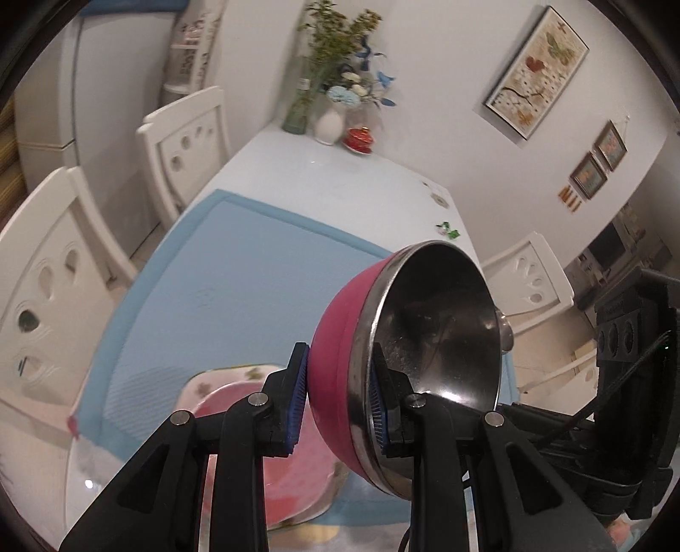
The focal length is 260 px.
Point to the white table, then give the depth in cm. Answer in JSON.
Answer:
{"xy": [340, 179], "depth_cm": 69.1}

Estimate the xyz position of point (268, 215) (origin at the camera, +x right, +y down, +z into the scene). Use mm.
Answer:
(-132, -132, 479)

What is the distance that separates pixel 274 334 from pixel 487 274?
96.1cm

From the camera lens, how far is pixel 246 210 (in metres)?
0.465

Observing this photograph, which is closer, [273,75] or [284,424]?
[284,424]

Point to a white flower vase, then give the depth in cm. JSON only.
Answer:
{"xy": [328, 123], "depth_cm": 76.2}

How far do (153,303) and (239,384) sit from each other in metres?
0.194

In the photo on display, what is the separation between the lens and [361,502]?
0.794 ft

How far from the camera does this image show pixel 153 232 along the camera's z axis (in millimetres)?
1180

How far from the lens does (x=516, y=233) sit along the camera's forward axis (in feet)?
3.694

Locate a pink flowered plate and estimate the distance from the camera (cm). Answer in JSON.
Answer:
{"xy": [300, 480], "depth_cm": 21.5}

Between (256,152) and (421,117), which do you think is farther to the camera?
(421,117)

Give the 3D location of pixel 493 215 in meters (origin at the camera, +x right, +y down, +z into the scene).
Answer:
(0.758, -0.328, 1.079)

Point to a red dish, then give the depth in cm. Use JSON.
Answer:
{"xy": [358, 138], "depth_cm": 81.0}

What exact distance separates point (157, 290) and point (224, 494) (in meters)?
0.355

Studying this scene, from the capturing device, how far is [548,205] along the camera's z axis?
3.184ft

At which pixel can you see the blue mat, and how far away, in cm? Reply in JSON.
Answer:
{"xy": [238, 271], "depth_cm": 38.1}

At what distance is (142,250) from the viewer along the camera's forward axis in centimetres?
109.9

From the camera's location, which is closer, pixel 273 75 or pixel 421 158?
pixel 273 75

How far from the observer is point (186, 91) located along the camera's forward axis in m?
0.568

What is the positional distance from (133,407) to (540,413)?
0.392 m

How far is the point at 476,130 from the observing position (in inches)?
31.23
